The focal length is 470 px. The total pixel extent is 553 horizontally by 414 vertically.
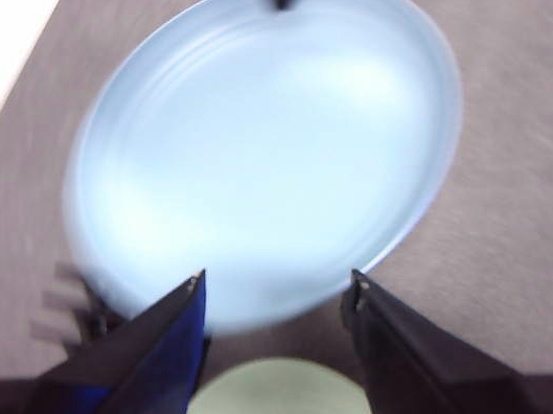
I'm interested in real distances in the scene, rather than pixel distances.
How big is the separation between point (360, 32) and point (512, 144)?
0.430ft

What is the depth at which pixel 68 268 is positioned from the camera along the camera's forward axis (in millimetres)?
518

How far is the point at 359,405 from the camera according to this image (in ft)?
0.981

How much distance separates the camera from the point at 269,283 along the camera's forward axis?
24.0cm

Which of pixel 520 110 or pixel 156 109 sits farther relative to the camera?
pixel 520 110

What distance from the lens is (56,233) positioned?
21.83 inches

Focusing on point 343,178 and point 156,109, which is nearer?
point 343,178

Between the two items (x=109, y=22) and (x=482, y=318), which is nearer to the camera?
(x=482, y=318)

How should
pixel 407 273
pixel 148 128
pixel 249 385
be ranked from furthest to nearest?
pixel 249 385 > pixel 407 273 > pixel 148 128

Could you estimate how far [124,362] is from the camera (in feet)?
0.276

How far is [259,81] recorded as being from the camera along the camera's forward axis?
0.271m

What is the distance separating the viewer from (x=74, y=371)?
0.082 meters

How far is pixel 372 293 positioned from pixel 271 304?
0.129m

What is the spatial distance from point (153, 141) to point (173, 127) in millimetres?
14

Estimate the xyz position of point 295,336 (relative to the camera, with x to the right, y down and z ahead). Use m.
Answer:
(0.014, 0.093, 0.345)

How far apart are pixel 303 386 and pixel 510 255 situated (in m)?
0.159

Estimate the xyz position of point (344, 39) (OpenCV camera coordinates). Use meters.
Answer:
(0.040, -0.099, 0.277)

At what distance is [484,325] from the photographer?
0.286 meters

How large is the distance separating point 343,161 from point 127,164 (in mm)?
125

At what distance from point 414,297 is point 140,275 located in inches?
6.82

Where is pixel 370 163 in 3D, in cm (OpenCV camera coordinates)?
(5.4, -2.5, 26.9)

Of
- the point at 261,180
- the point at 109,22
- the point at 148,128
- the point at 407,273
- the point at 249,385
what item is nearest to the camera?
the point at 261,180

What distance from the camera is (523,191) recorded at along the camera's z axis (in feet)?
1.000
